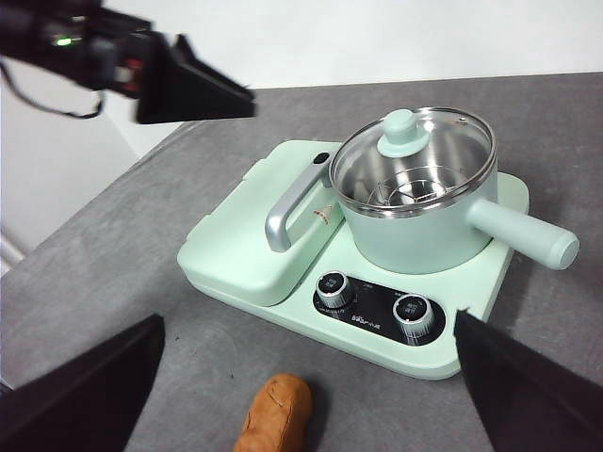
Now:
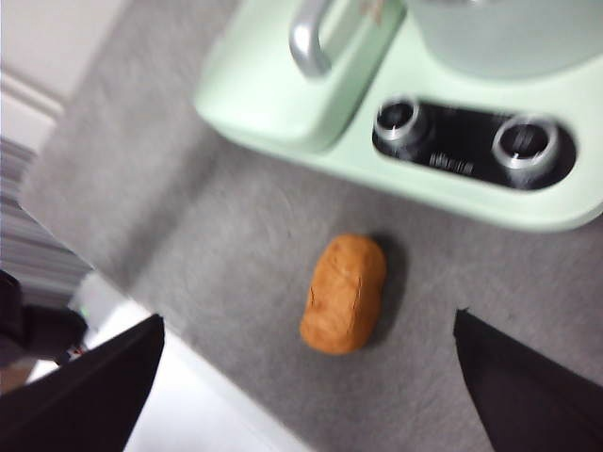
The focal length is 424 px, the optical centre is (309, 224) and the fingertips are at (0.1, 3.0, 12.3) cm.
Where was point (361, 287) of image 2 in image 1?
[291, 415]
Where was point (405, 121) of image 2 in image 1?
[337, 289]
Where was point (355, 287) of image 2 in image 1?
[286, 414]
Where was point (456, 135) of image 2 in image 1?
[370, 302]
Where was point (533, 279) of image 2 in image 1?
[421, 421]
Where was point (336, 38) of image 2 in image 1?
[297, 227]
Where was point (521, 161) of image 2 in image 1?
[411, 323]
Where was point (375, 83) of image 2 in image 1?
[319, 262]
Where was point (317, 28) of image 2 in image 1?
[285, 218]
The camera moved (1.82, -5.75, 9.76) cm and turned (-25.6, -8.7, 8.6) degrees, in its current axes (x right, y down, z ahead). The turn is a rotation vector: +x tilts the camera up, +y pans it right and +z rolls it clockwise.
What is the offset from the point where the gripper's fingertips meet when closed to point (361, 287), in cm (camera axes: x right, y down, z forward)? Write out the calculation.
Match in image 1: (291, 415)
Lens distortion: small
Without the rotation = (291, 415) rotated by (25.6, 8.7, -8.6) degrees = (368, 211)
Shift in y = 211 - 287 = -76 px
Pixels from centre = 211 - 224 = -13 px
Depth = (focal length · move down - pixels from centre · move ahead) / shift = (424 · (-5.75) - (-13) · 9.76) / (-76) = (-2438 - (-126.88)) / (-76) = -2311.12 / (-76) = 30.4 cm
Right of the camera = (x - centre x) · depth / focal length = (361 - 309) · 30.4 / 424 = 3.7 cm
Down from the camera = (y - centre y) · depth / focal length = (287 - 224) · 30.4 / 424 = 4.5 cm
Offset = (right, down, depth) - fingertips = (3.7, 4.5, 30.4) - (0.1, 3.0, 12.3) = (3.6, 1.5, 18.1) cm
Would the fingertips close on that exact spot? no
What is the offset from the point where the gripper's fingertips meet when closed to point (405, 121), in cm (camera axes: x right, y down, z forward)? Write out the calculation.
Match in image 1: (337, 289)
Lens distortion: small
Without the rotation = (337, 289) rotated by (25.6, 8.7, -8.6) degrees = (401, 84)
Shift in y = 84 - 121 = -37 px
Pixels from centre = 84 - 224 = -140 px
Depth = (focal length · move down - pixels from centre · move ahead) / shift = (424 · (-5.75) - (-140) · 9.76) / (-37) = (-2438 - (-1366.4)) / (-37) = -1071.6 / (-37) = 29.0 cm
Right of the camera = (x - centre x) · depth / focal length = (405 - 309) · 29.0 / 424 = 6.6 cm
Down from the camera = (y - centre y) · depth / focal length = (121 - 224) · 29.0 / 424 = -7.0 cm
Offset = (right, down, depth) - fingertips = (6.6, -7.0, 29.0) - (0.1, 3.0, 12.3) = (6.5, -10.0, 16.7) cm
Would the fingertips close on that exact spot? no
